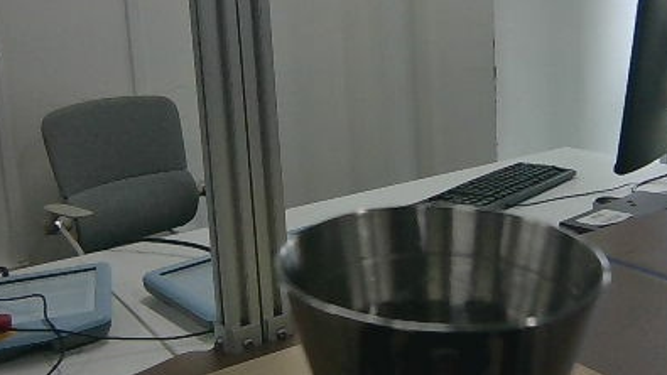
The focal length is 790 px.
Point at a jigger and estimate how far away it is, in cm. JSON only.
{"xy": [419, 336], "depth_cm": 9.6}
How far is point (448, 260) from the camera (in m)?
0.147
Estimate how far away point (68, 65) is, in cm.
242.0
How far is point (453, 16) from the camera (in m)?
2.609
